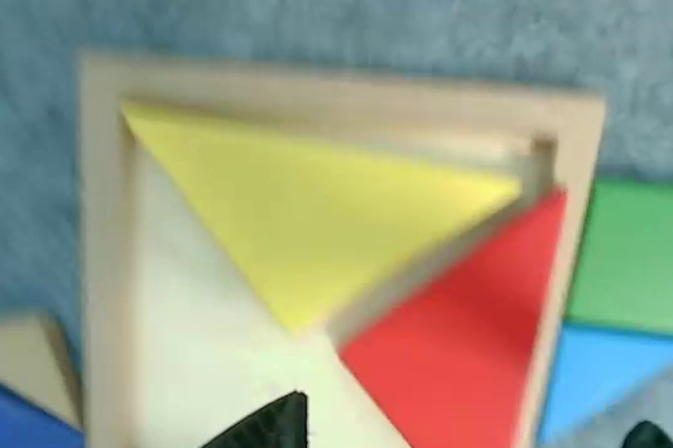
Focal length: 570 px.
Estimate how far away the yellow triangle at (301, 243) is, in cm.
14.2
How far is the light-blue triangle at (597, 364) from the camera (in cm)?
15.1
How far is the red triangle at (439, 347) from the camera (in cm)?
14.3
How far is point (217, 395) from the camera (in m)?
0.162
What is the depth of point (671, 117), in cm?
13.5
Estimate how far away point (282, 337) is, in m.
0.155
